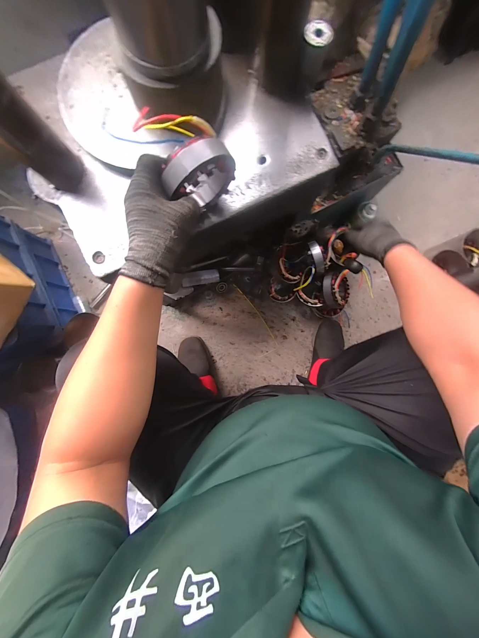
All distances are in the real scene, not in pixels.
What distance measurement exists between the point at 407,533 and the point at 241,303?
698mm

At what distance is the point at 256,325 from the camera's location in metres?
0.826

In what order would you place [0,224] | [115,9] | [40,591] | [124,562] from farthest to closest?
[0,224] > [115,9] > [124,562] > [40,591]

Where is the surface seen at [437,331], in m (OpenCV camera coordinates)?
(0.272, 0.018, 0.320)

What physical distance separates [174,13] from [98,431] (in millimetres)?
491

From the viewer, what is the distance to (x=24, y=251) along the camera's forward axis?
2.199 feet

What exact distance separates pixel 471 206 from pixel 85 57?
124.3 cm

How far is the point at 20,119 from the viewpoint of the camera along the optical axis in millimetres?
286

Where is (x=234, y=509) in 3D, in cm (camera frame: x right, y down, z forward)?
(-0.5, 18.1, 22.1)

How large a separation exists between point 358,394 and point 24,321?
0.814m

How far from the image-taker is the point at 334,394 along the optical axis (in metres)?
0.472

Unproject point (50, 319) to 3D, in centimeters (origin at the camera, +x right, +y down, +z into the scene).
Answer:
(-54.0, 0.3, 66.6)

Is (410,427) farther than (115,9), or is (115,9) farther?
(410,427)

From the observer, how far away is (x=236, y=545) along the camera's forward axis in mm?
202

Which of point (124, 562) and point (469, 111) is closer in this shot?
point (124, 562)

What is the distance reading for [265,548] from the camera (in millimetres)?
202

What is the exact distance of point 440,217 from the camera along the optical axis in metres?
0.879

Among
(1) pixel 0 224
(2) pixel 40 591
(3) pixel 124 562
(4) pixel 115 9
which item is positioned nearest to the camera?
(2) pixel 40 591

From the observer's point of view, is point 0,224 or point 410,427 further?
point 0,224

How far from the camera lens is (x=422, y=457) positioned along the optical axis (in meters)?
0.378

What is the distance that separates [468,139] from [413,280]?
1.003 meters

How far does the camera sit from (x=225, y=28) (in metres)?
0.382

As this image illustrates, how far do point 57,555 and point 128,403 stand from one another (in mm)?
138
